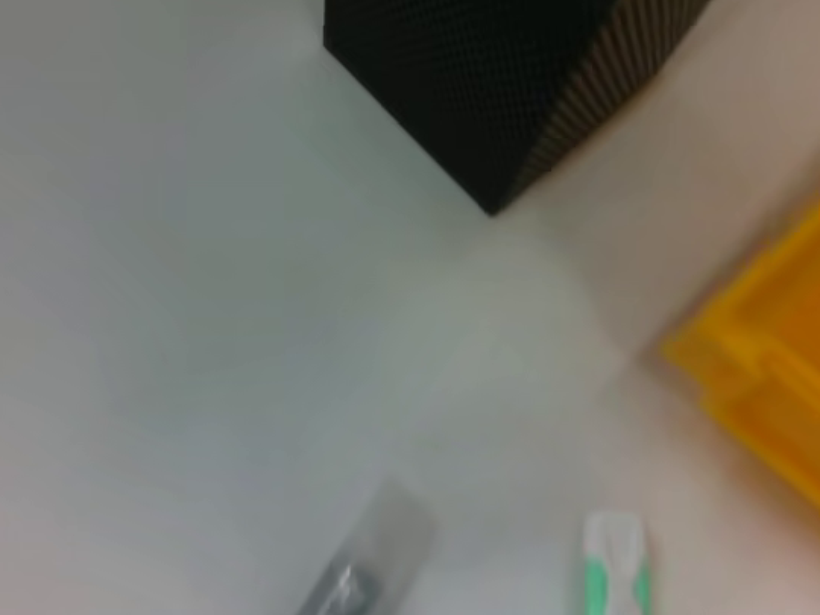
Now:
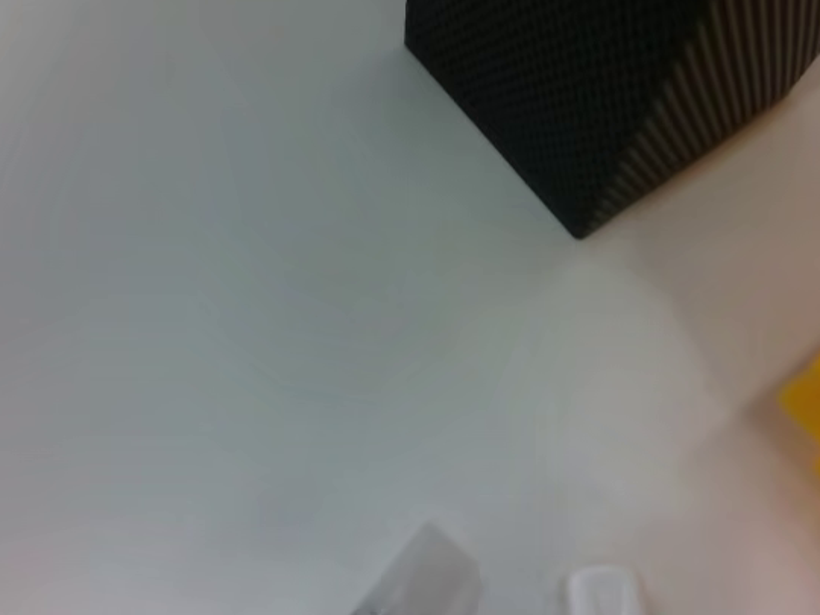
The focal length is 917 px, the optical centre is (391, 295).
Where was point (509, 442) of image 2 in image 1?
[447, 400]
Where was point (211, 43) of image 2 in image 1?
[140, 54]
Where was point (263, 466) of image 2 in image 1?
[235, 444]
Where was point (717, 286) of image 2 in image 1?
[611, 248]
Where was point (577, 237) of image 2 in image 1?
[490, 214]
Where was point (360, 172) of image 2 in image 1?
[294, 169]
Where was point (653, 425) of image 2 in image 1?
[566, 374]
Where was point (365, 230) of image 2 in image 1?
[303, 222]
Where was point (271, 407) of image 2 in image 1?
[236, 391]
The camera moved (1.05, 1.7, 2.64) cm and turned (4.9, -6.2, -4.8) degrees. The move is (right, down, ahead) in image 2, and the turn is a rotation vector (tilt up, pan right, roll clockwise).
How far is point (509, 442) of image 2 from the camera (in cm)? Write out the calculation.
Same point in image 1: (447, 400)
Lens distortion: small
Corrected for the turn = (447, 400) rotated by (-4.9, 6.2, 4.8) degrees = (536, 491)
Parallax in y = 491 − 442 = 49 px
Pixels from centre = 491 − 295 = 196 px
Depth = (focal length × move down − pixels from centre × move ahead) ÷ parallax = (917 × 1.7 − 196 × 2.64) ÷ 49 = (1558.9 − 517.44) ÷ 49 = 1041.46 ÷ 49 = 21.3 cm
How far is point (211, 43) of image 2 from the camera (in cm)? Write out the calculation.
Same point in image 1: (140, 54)
Lens distortion: small
Corrected for the turn = (140, 54) rotated by (-4.9, 6.2, 4.8) degrees = (264, 125)
Parallax in y = 125 − 43 = 82 px
Pixels from centre = 125 − 295 = -170 px
Depth = (focal length × move down − pixels from centre × move ahead) ÷ parallax = (917 × 1.7 − (-170) × 2.64) ÷ 82 = (1558.9 − (-448.8)) ÷ 82 = 2007.7 ÷ 82 = 24.5 cm
